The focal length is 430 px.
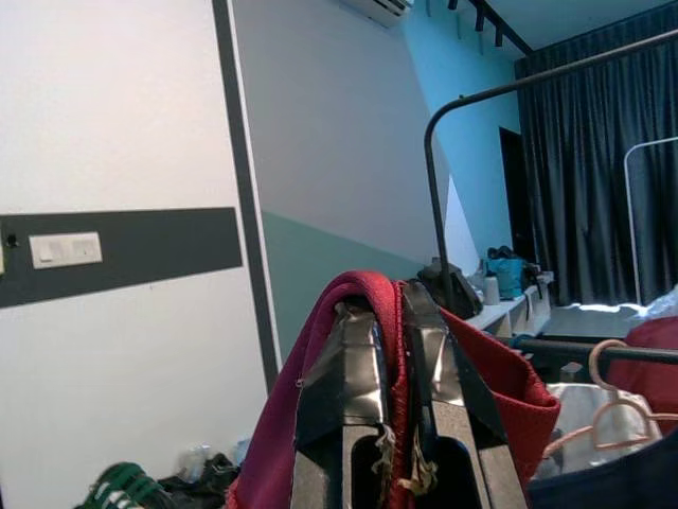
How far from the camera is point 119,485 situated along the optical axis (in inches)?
30.43

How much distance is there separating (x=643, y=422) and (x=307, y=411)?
649mm

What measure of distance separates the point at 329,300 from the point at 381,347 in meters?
0.03

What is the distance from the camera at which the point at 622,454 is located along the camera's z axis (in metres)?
0.52

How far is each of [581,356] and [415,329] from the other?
594 mm

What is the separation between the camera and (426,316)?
83 mm

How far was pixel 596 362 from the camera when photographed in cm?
54.8

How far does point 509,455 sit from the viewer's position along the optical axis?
0.06 metres

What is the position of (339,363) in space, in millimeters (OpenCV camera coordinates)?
(0, 19, 72)

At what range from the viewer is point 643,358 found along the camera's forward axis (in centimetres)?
52.4

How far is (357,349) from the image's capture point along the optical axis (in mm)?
75

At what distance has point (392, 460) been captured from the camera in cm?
6.4

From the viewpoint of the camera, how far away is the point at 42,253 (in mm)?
1092

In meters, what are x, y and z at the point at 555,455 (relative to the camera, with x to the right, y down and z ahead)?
(0.270, 0.261, 0.537)

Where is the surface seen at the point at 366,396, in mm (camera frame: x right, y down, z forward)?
(4, 23, 66)
